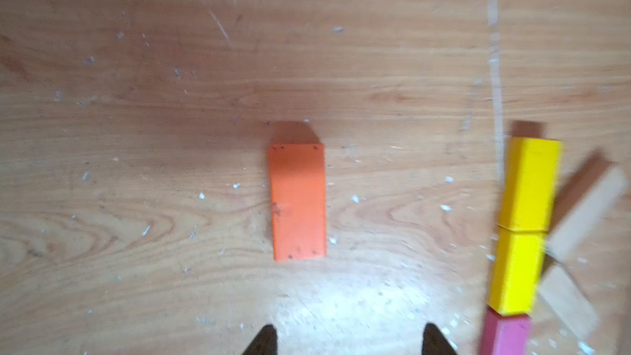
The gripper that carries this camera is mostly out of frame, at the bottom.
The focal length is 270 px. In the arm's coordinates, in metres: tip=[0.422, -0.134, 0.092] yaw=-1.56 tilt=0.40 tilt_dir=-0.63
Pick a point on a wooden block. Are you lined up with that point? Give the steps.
Wooden block: at (295, 161)
Where the gripper would land: (319, 253)
Offset right in the picture ≈ -0.014 m
Offset up in the picture ≈ 0.056 m
Picture right, in the arm's axes = (cos(yaw), sin(yaw)) = (cos(-1.56), sin(-1.56)) = (0.011, -1.000)
Picture up, in the arm's axes = (-sin(yaw), cos(yaw)) = (1.000, 0.011)
Move = offset right · picture right + offset up · picture up = -0.014 · (0.011, -1.000) + 0.056 · (1.000, 0.011) = (0.056, 0.015) m
Target = tip + move = (0.422, -0.134) + (0.056, 0.015) = (0.478, -0.119) m
Length of the move = √(0.056² + 0.015²) = 0.058 m
Lined up (within 0.02 m)? 0.058 ≥ 0.02, so no
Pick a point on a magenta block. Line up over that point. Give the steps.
Magenta block: at (504, 329)
Where the gripper would land: (319, 253)
Offset right in the picture ≈ 0.134 m
Offset up in the picture ≈ -0.064 m
Picture right, in the arm's axes = (cos(yaw), sin(yaw)) = (cos(-1.56), sin(-1.56)) = (0.011, -1.000)
Picture up, in the arm's axes = (-sin(yaw), cos(yaw)) = (1.000, 0.011)
Move = offset right · picture right + offset up · picture up = 0.134 · (0.011, -1.000) + (-0.064) · (1.000, 0.011) = (-0.063, -0.135) m
Target = tip + move = (0.422, -0.134) + (-0.063, -0.135) = (0.359, -0.269) m
Length of the move = √((-0.063)² + (-0.135)²) = 0.149 m
Lined up to begin with (within 0.02 m)? 0.149 ≥ 0.02, so no
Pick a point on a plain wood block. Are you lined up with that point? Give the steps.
Plain wood block: at (560, 293)
Where the gripper would land: (319, 253)
Offset right in the picture ≈ 0.187 m
Offset up in the picture ≈ -0.045 m
Picture right, in the arm's axes = (cos(yaw), sin(yaw)) = (cos(-1.56), sin(-1.56)) = (0.011, -1.000)
Picture up, in the arm's axes = (-sin(yaw), cos(yaw)) = (1.000, 0.011)
Move = offset right · picture right + offset up · picture up = 0.187 · (0.011, -1.000) + (-0.045) · (1.000, 0.011) = (-0.043, -0.187) m
Target = tip + move = (0.422, -0.134) + (-0.043, -0.187) = (0.379, -0.321) m
Length of the move = √((-0.043)² + (-0.187)²) = 0.192 m
Lined up (within 0.02 m)? 0.192 ≥ 0.02, so no
